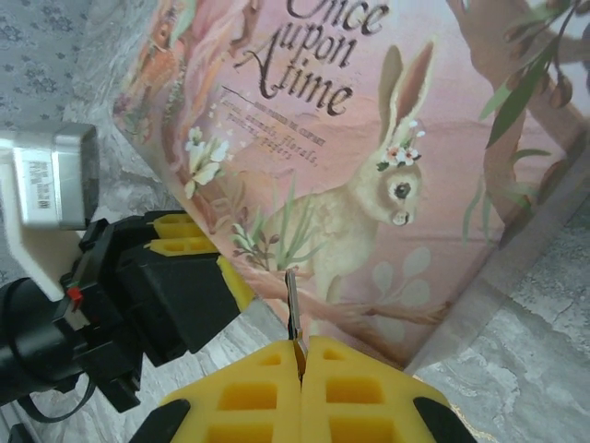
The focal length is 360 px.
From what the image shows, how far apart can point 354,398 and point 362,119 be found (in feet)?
0.260

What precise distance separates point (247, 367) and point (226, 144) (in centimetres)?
10.3

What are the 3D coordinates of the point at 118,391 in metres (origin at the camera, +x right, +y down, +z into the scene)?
(-0.081, 0.078, 0.163)

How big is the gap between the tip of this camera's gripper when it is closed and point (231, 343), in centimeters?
17.5

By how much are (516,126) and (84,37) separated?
28.86 inches

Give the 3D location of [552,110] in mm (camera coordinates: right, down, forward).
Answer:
(59, -25, 81)

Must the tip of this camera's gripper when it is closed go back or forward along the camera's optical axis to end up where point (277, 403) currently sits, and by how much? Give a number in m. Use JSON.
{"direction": "back", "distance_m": 0.031}

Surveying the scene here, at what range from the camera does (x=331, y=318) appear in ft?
0.358

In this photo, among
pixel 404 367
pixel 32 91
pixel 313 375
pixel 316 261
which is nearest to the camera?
pixel 313 375

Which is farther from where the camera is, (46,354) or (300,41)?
(46,354)

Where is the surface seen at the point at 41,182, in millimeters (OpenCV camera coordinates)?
(-105, -16, 147)

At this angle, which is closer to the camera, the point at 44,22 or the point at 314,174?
the point at 314,174

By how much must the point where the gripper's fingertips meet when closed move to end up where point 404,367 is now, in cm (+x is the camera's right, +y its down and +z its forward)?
(2.8, 0.3, 0.2)

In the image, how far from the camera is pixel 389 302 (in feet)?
0.321

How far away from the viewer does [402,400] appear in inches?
2.42

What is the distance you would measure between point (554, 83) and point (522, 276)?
3.65 inches

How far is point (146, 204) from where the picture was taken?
0.369m

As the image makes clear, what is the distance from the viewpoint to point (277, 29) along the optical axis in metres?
0.146

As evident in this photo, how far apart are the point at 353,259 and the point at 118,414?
0.336 m

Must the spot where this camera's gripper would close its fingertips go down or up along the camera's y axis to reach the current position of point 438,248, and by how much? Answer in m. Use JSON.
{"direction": "up", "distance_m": 0.029}

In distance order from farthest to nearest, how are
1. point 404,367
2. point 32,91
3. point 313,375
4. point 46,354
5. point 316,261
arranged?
point 32,91 → point 46,354 → point 316,261 → point 404,367 → point 313,375

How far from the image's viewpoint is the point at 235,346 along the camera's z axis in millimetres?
252

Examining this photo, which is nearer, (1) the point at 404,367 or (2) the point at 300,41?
(1) the point at 404,367

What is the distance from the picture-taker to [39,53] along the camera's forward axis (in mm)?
625

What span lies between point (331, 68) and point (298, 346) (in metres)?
0.091

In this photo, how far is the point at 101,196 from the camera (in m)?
0.445

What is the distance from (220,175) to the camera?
153 millimetres
